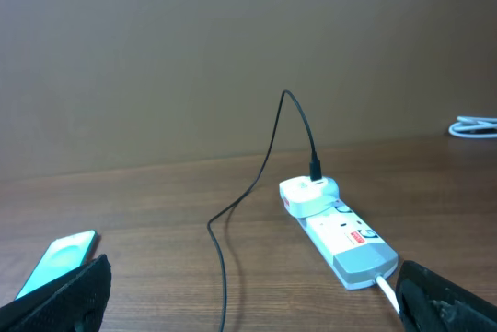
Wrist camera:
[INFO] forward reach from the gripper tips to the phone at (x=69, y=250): 25.6 cm.
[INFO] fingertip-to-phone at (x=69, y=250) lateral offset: Left 26.2 cm.
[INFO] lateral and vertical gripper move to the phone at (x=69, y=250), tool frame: Left 26.2 cm, down 21.1 cm.
